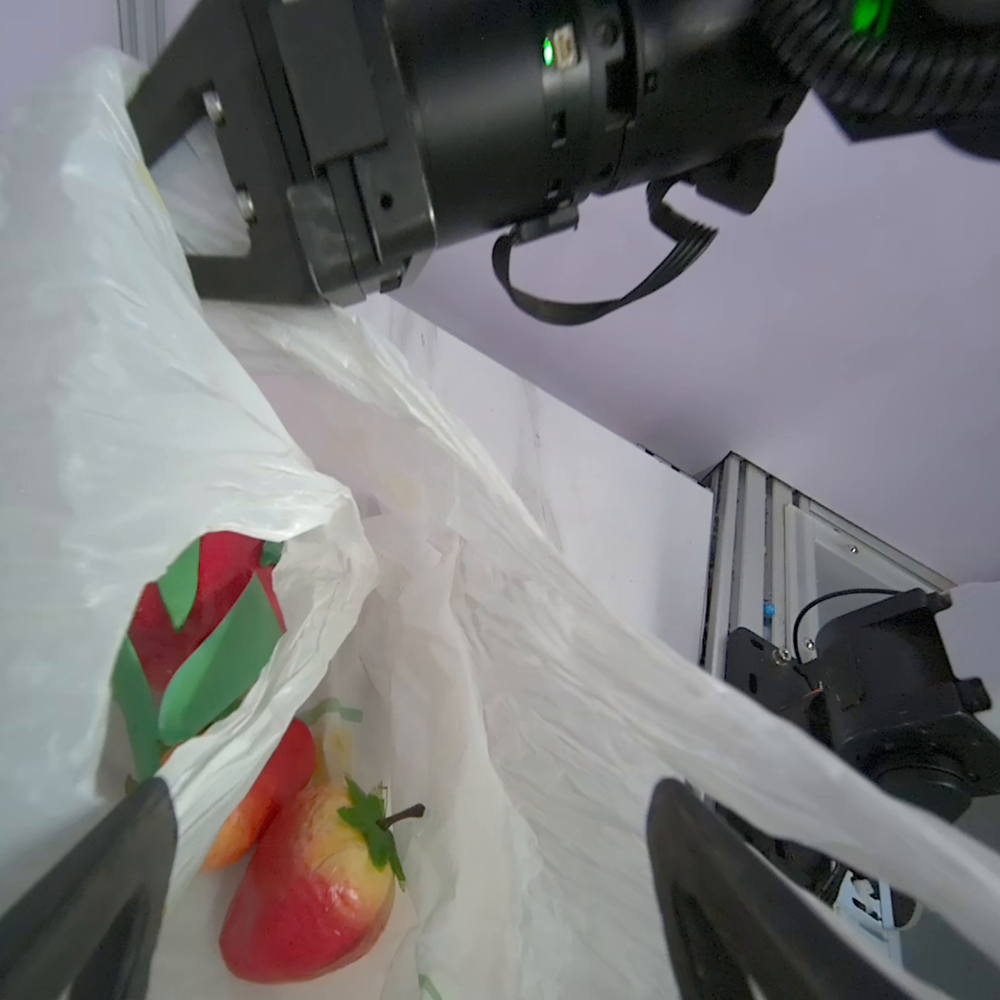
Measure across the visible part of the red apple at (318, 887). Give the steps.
True size ≈ 5.8 cm
Endpoints: (251, 862), (389, 914)
Size in the image = sqrt((389 - 251)^2 + (914 - 862)^2) = 147 px
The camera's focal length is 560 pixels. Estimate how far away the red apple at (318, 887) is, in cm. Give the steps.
Depth = focal length * true size / size in the image = 560 * 5.8 / 147 = 22.1 cm
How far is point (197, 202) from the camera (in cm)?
14.5
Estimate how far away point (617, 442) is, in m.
0.541
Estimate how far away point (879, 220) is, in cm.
42.4
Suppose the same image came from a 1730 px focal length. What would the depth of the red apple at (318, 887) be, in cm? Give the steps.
Depth = focal length * true size / size in the image = 1730 * 5.8 / 147 = 68.3 cm
